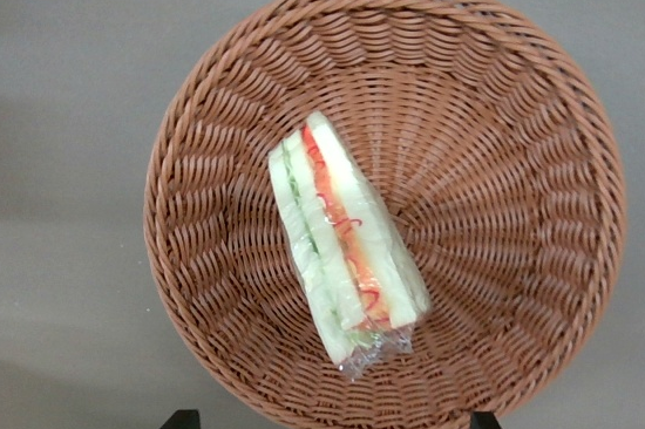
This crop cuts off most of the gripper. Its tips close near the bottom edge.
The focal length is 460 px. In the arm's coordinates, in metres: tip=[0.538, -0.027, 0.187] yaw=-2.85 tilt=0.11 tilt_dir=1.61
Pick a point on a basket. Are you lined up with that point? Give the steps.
Basket: at (477, 128)
Where the gripper would land: (349, 353)
Offset right in the image ≈ 0.078 m
Offset up in the image ≈ 0.104 m
Image right, in the arm's axes = (cos(yaw), sin(yaw)) = (cos(-2.85), sin(-2.85)) = (-0.958, -0.287)
Image up, in the arm's axes = (-sin(yaw), cos(yaw)) = (0.287, -0.958)
Move = offset right × image right + offset up × image up = 0.078 × (-0.958, -0.287) + 0.104 × (0.287, -0.958) = (-0.045, -0.122) m
New position = tip + move = (0.538, -0.027) + (-0.045, -0.122) = (0.493, -0.149) m
Distance to move = √((-0.045)² + (-0.122)²) = 0.130 m
Lined up (within 0.02 m)? 0.130 ≥ 0.02, so no
